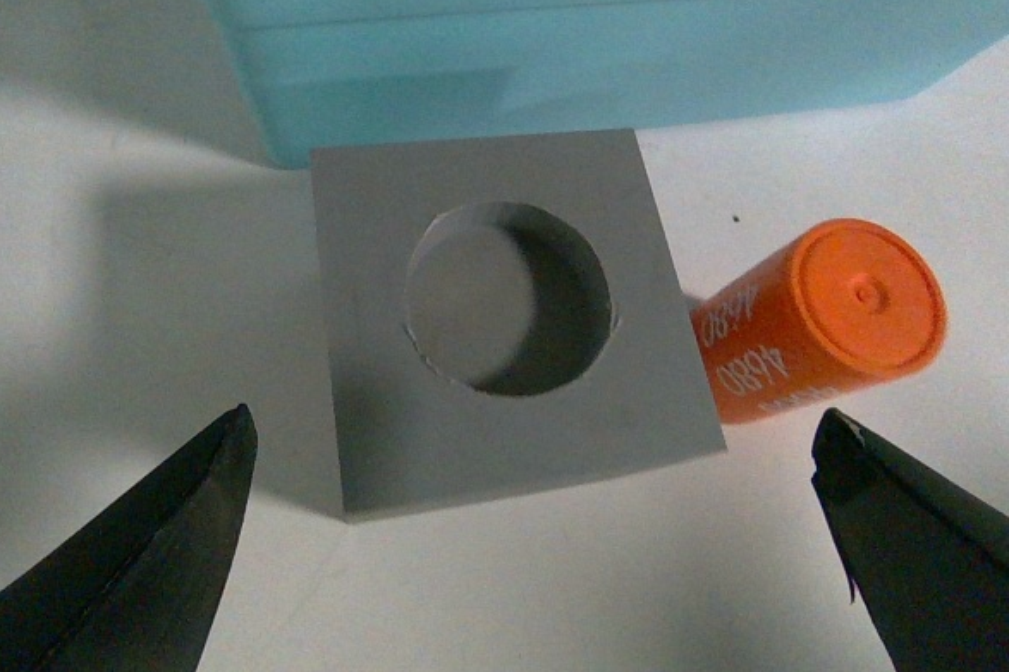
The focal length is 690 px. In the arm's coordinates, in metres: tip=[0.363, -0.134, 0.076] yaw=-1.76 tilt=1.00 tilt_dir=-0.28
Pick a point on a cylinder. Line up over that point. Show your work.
Cylinder: pixel (839, 313)
Spot straight below the gripper: (461, 477)
Offset right in the image ≈ 0.099 m
Offset up in the image ≈ 0.045 m
Image right, in the arm's axes = (cos(yaw), sin(yaw)) = (cos(-1.76), sin(-1.76)) = (-0.188, -0.982)
Image up, in the arm's axes = (-sin(yaw), cos(yaw)) = (0.982, -0.188)
Move = offset right × image right + offset up × image up = 0.099 × (-0.188, -0.982) + 0.045 × (0.982, -0.188) = (0.026, -0.106) m
Goal = tip + move = (0.363, -0.134) + (0.026, -0.106) = (0.389, -0.240) m
Distance to move = √(0.026² + (-0.106)²) = 0.109 m
Already lined up (within 0.02 m)? 0.109 ≥ 0.02, so no
